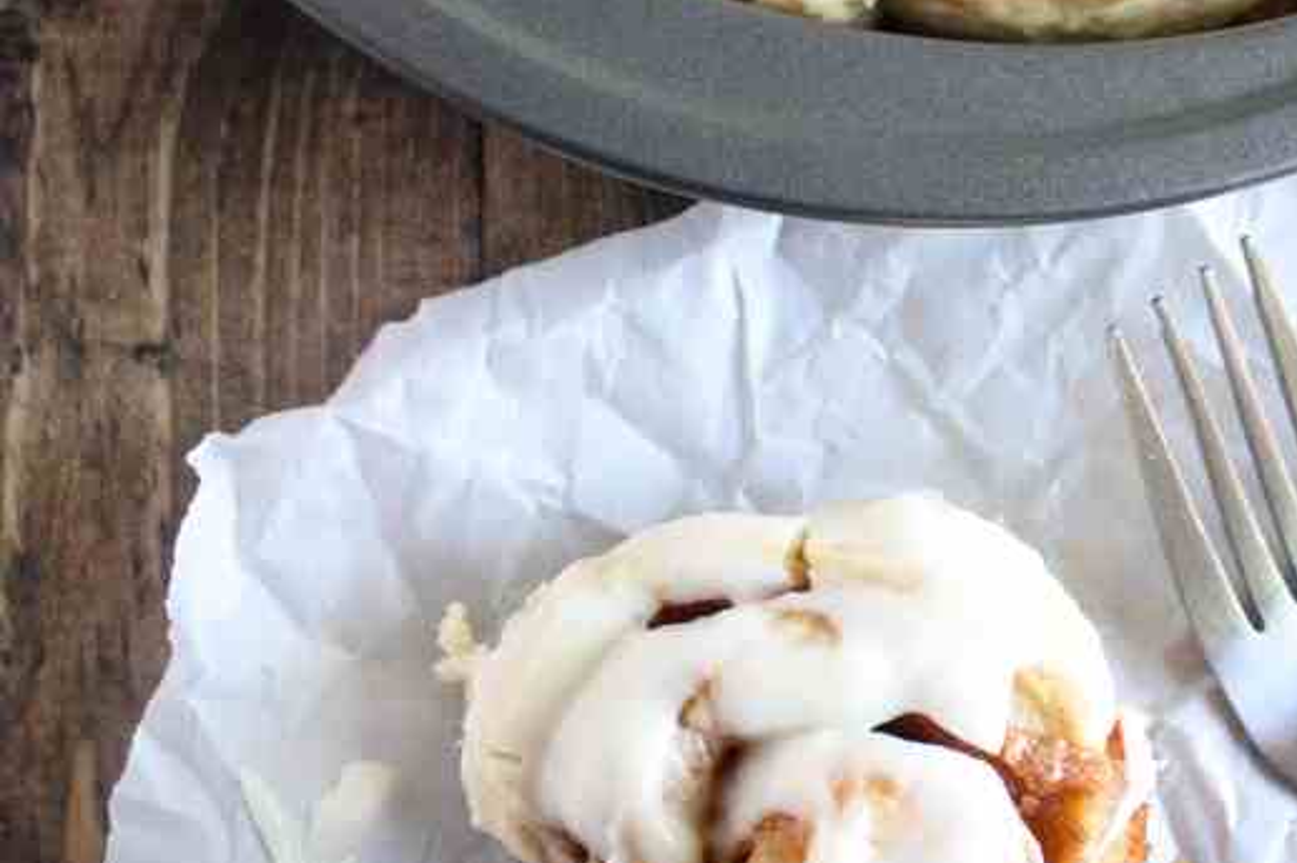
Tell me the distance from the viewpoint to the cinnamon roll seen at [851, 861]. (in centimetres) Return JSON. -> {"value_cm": 46}
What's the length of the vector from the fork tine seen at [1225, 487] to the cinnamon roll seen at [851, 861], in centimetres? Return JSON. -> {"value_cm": 7}
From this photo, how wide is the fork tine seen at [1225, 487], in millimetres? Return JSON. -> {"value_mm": 4}
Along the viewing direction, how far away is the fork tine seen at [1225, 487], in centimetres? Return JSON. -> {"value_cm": 49}
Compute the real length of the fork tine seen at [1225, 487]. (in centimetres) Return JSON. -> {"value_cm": 4}
